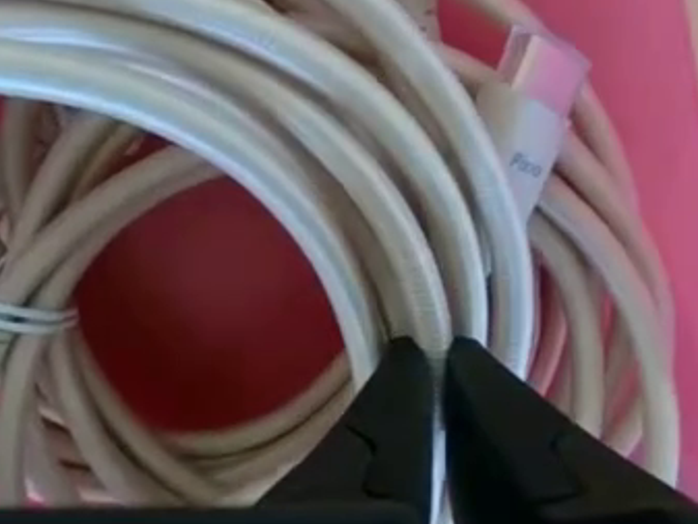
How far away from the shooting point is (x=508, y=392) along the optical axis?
0.273 ft

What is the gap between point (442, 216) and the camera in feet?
0.338

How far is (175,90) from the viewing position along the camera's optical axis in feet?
0.306

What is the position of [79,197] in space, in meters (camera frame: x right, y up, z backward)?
(-0.051, 0.012, -0.129)

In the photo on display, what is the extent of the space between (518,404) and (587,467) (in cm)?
1.5

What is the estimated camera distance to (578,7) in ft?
0.510

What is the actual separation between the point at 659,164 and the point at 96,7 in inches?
5.40

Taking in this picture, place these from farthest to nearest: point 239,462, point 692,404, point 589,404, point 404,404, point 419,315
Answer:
point 692,404, point 239,462, point 589,404, point 419,315, point 404,404

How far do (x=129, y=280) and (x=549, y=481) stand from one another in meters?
0.122

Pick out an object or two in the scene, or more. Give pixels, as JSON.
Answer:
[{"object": "coiled white USB cables", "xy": [162, 131]}]

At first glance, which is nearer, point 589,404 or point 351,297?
point 351,297

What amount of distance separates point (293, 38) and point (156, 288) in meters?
0.087

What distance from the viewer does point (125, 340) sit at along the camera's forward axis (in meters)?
0.164

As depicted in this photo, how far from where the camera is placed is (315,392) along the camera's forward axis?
15.2cm

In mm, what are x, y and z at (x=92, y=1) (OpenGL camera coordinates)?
(-34, 35, -90)

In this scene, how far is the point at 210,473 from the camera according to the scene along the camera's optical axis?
150 mm

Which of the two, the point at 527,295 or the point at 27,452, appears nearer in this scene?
the point at 527,295

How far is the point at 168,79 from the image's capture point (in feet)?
0.308
